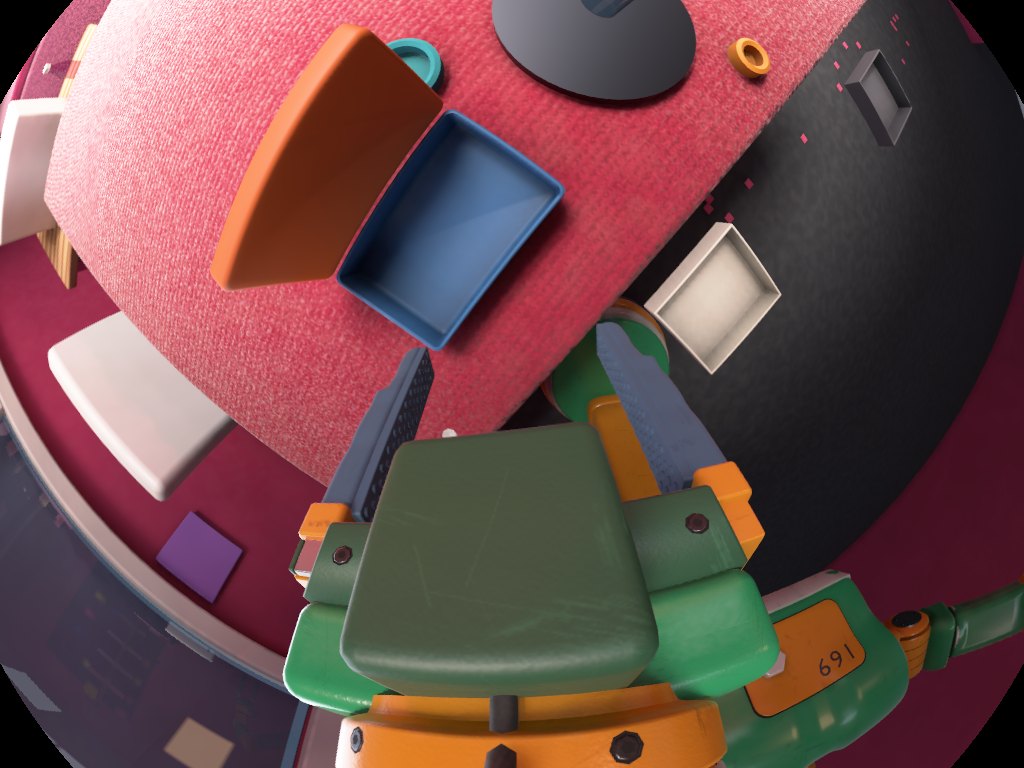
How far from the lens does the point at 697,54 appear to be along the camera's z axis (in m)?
0.202

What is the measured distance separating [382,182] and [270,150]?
11.1cm

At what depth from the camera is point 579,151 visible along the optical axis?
262 mm

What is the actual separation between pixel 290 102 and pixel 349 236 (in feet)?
0.446

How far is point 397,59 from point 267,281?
171mm

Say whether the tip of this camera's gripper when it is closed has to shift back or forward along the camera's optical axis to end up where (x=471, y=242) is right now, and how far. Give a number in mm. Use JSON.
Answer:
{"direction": "forward", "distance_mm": 131}

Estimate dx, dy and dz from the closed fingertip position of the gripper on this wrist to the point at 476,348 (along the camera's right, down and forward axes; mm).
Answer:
(-36, -19, 181)

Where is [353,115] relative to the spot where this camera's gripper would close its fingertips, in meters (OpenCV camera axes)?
(-0.095, -0.144, -0.016)

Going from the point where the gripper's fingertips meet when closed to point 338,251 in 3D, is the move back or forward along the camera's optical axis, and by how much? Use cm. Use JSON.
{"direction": "forward", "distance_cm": 8.5}

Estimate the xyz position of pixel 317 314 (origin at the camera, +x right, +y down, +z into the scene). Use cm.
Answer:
(-20.8, -7.4, 33.2)

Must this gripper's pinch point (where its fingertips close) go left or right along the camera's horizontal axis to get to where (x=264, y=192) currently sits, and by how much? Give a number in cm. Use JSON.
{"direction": "left", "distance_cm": 14.0}

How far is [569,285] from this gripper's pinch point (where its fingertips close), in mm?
178

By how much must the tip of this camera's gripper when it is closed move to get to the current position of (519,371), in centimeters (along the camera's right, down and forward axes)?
(0.7, 0.4, 19.2)

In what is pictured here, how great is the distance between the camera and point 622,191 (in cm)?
27.7

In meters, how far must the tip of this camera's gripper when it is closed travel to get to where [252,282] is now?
0.184

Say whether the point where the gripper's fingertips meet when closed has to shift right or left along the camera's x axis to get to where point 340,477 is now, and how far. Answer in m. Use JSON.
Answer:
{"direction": "left", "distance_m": 0.051}

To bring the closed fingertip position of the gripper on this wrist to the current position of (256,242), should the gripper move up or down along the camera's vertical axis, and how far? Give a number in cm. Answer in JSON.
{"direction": "up", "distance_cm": 7.1}

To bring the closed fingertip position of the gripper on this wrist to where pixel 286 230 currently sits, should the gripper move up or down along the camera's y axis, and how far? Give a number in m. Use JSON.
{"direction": "up", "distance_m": 0.084}

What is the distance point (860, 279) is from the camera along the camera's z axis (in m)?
0.946

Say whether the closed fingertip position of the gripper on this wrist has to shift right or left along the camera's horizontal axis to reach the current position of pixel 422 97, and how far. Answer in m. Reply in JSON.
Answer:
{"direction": "left", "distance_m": 0.063}
